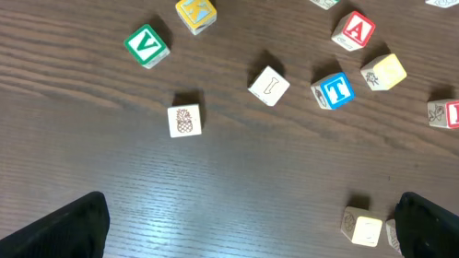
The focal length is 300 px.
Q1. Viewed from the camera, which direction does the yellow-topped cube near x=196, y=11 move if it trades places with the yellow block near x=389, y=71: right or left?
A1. right

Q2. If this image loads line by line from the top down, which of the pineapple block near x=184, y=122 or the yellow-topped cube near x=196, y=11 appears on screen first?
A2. the yellow-topped cube

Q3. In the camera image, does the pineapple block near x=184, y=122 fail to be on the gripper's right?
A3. yes

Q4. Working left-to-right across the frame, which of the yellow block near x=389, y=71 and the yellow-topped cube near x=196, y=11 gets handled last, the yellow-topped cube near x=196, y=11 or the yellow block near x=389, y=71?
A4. the yellow block

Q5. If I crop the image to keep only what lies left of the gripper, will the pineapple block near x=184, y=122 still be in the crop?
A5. yes

